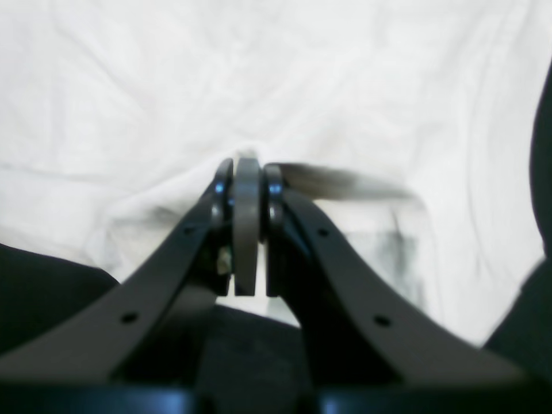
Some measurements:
<question>what is distance of point (150, 272) to the camera</question>
<answer>68 millimeters.</answer>
<question>Estimate how far from the lens point (511, 280) is.</question>
<answer>It's roughly 190 millimeters from the lens.</answer>
<question>Of point (457, 179) and point (35, 195), which one is farther from the camera?</question>
<answer>Point (35, 195), by depth.</answer>
<question>the depth at point (288, 29)?</question>
<answer>Point (288, 29) sits about 194 millimeters away.</answer>
<question>Please determine how far apart point (126, 29) and point (150, 272) are.</question>
<answer>Looks like 213 millimeters.</answer>
<question>How far does point (376, 26) sit from point (288, 29)?</question>
<answer>~51 millimeters</answer>
<question>Give me the range from the camera to point (126, 29).</question>
<answer>I'd say 212 millimeters.</answer>
